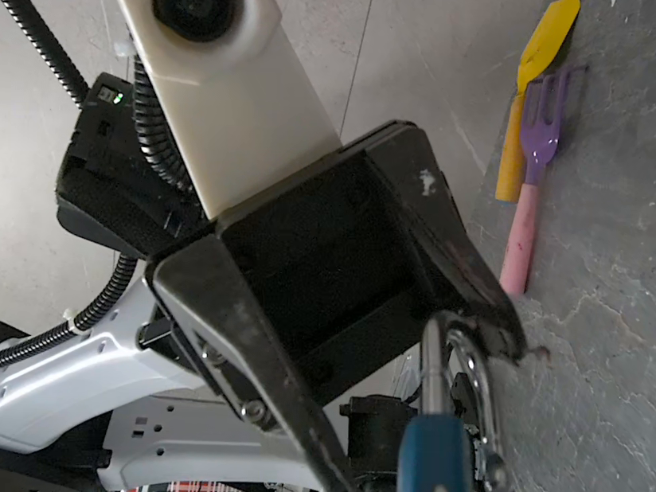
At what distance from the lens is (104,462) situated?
456 mm

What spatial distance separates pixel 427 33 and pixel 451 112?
3.98 inches

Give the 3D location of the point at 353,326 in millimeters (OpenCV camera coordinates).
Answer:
(10, 25, 181)

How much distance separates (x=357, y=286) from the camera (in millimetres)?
184

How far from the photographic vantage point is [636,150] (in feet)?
1.191

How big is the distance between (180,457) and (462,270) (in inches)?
15.75

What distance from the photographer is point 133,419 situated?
0.479 metres

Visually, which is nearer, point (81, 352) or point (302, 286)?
point (302, 286)

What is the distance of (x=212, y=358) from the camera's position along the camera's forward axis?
165mm

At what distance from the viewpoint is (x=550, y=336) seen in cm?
44.1

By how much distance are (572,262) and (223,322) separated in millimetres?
367

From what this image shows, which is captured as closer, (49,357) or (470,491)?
(470,491)

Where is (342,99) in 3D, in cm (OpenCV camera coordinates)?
(2.4, -17.5, 69.1)

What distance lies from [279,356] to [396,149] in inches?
2.77

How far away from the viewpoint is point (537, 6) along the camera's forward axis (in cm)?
64.3

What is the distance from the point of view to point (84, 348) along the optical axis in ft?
1.151

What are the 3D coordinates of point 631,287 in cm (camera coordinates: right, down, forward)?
(21.6, 2.8, 34.5)

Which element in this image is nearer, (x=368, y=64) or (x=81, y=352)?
(x=81, y=352)

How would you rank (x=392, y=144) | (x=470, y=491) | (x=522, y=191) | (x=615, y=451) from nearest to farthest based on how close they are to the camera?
(x=470, y=491) < (x=392, y=144) < (x=615, y=451) < (x=522, y=191)

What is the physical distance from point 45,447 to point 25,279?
0.398 metres

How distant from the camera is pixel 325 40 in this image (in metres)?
0.663

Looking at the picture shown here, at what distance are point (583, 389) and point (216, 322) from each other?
1.114ft

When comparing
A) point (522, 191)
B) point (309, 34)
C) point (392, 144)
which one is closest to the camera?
point (392, 144)
